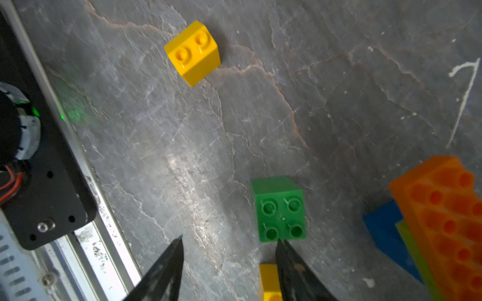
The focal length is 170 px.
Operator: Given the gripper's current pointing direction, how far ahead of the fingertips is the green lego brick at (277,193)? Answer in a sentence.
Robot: The remaining forward travel before the fingers are even with the green lego brick at (277,193) is 2.5 centimeters.
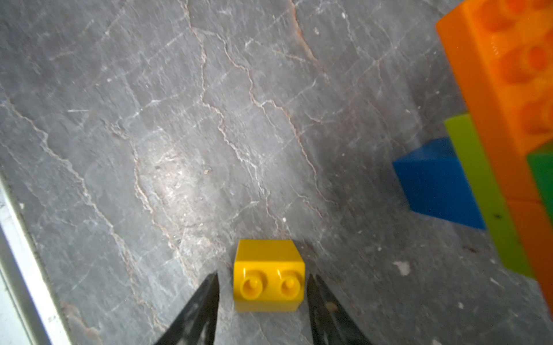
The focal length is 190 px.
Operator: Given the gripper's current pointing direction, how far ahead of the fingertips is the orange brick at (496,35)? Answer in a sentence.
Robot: The remaining forward travel before the fingers are even with the orange brick at (496,35) is 0.7 centimeters.
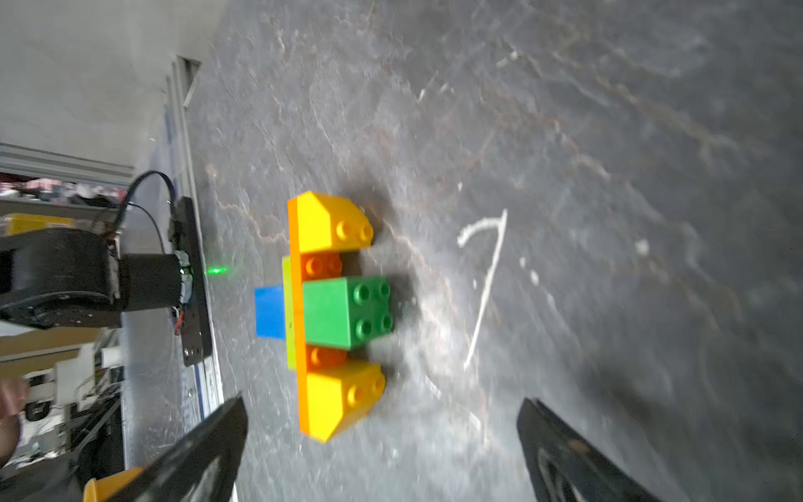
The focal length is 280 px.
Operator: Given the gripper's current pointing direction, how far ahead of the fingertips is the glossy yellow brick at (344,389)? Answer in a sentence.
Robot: The remaining forward travel before the fingers are even with the glossy yellow brick at (344,389) is 3.5 centimeters.
